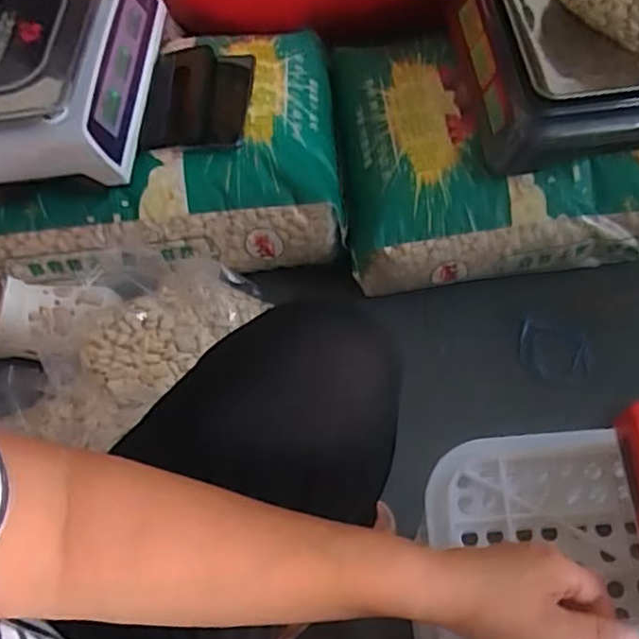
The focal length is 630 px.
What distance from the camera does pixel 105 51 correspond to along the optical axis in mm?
889

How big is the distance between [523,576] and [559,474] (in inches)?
5.70

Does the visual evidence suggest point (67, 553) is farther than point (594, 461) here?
No

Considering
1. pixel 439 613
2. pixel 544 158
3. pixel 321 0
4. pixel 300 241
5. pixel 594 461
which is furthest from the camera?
pixel 321 0

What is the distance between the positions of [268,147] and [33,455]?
1.974 feet

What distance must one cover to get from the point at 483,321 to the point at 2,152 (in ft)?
2.03

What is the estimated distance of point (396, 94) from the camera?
2.824 ft

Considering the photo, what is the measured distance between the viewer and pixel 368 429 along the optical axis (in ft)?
1.27

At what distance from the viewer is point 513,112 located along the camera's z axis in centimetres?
78.4

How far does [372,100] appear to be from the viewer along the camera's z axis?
89.1cm

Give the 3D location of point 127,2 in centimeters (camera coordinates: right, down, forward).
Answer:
(-24.2, -39.8, 90.9)

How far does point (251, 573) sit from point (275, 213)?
57.8 centimetres

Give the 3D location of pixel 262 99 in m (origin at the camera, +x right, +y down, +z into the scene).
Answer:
(-0.069, -0.276, 0.877)

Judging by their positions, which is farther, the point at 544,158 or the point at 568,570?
the point at 544,158

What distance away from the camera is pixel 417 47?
942mm

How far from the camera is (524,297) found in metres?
0.85

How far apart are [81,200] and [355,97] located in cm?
38.6

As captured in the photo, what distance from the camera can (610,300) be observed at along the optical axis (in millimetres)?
818

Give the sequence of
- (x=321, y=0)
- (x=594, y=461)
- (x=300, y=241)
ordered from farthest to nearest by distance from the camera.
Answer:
1. (x=321, y=0)
2. (x=300, y=241)
3. (x=594, y=461)

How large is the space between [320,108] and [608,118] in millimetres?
373

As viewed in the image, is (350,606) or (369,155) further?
(369,155)

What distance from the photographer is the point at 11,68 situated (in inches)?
33.47

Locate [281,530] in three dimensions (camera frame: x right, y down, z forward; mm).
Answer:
(-20, 116, 331)
